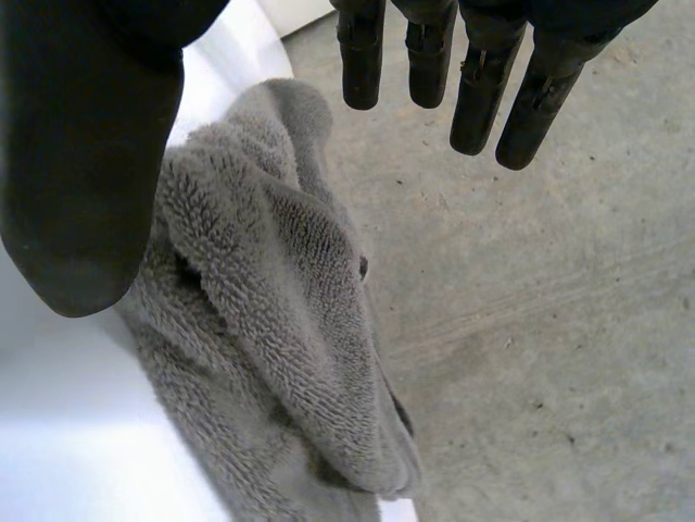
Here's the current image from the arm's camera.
Input: Which is closer: pixel x=411, y=307, pixel x=527, y=412?
Output: Pixel x=527, y=412
Input: What's the as-the-crow-flies distance from pixel x=633, y=146 to pixel x=453, y=479? Roughly is fine. Write numbers in words.
Output: Forty-two centimetres
Input: Distance from camera: which is greater, pixel x=376, y=54 or pixel x=453, y=479?
Output: Pixel x=453, y=479
Input: How far does pixel x=637, y=480 lie from the point of view of this shot? Roughly is fine. Write numbers in words.
Output: Thirty-eight centimetres
Input: Give me the range from the camera to pixel x=633, y=146. Roughly is fine. Write numbers in words.
Output: Forty-eight centimetres
Input: Where along the depth axis is pixel x=430, y=313, counting from the camera? Roughly is fine. Write numbers in words.
Output: Fifty centimetres
